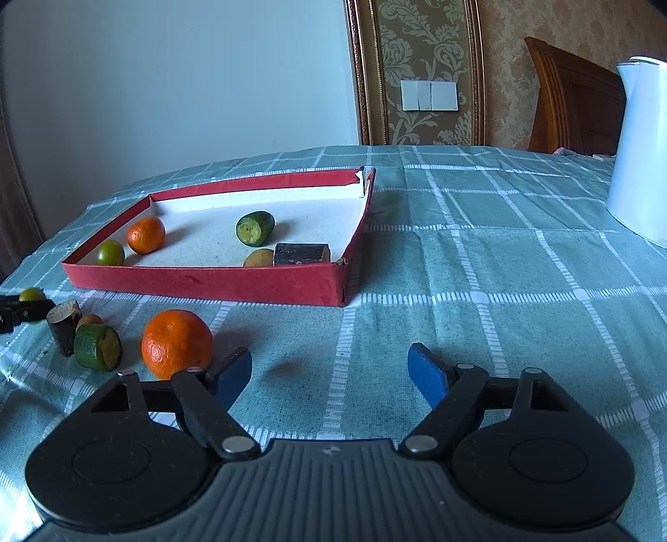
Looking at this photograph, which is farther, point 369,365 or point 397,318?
point 397,318

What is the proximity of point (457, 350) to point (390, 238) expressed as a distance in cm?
13.8

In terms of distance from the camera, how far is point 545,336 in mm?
160

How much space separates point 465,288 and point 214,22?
0.94 m

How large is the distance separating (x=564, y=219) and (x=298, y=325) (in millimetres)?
319

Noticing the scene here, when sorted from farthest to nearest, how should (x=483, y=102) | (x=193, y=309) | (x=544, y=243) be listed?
1. (x=483, y=102)
2. (x=544, y=243)
3. (x=193, y=309)

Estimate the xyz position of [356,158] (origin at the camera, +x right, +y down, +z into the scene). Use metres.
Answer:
(0.046, -0.212, 0.528)

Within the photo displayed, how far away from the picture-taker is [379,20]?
0.61m

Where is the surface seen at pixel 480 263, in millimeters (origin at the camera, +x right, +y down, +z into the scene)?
(121, -11, 231)

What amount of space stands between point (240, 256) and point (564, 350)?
269mm

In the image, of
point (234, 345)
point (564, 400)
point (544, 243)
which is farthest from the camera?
point (544, 243)

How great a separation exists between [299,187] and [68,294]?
1.015ft

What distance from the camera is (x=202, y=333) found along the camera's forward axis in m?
0.17

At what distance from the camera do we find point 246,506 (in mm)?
38

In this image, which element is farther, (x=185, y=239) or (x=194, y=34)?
(x=194, y=34)

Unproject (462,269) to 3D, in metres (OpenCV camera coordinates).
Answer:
(0.102, -0.006, 0.226)

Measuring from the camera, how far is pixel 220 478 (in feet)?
0.14

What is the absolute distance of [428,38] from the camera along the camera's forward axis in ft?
2.13

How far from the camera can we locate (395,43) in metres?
0.65

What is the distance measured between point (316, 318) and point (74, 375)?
0.19 m

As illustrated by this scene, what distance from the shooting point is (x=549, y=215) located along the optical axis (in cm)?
28.9

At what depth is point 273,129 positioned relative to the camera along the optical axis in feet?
2.73
